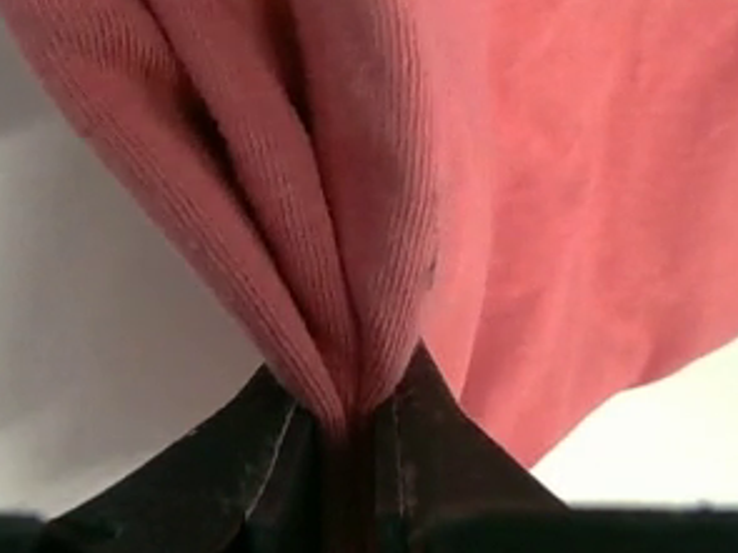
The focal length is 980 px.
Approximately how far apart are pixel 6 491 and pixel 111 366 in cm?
3.4

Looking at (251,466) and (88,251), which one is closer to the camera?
(251,466)

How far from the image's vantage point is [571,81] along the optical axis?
236 millimetres

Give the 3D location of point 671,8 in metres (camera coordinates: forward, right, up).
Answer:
(0.250, 0.079, 0.070)

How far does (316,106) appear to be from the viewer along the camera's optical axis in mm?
126

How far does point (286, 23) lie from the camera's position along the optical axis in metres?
0.130

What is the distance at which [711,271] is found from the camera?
1.015 ft

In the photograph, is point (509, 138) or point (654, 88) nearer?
point (509, 138)

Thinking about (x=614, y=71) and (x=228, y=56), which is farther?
(x=614, y=71)

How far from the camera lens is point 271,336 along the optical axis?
0.377 ft

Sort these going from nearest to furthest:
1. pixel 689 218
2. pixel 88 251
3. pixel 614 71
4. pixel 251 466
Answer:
pixel 251 466
pixel 88 251
pixel 614 71
pixel 689 218

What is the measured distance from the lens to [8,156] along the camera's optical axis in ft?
0.559

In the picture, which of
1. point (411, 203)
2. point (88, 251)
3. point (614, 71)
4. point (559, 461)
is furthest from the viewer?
point (559, 461)

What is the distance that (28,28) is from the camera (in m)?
0.120

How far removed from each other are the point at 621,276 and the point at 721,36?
73 millimetres

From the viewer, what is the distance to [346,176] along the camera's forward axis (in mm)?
123

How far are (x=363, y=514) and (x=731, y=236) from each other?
226 millimetres

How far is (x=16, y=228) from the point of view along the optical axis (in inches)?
7.02

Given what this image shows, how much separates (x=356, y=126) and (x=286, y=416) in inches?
1.50

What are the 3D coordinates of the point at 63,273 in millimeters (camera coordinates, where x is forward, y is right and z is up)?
(188, -58, 1)

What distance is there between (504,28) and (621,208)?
7.9cm

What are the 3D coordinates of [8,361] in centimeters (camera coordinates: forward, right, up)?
(19.1, -6.9, -1.6)

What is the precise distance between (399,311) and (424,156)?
0.78 inches
